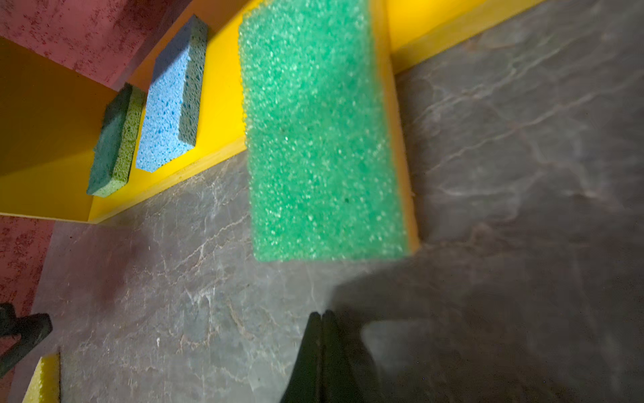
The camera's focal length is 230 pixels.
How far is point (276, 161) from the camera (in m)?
0.098
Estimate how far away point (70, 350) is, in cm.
27.7
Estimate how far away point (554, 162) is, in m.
0.069
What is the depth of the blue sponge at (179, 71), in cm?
18.9
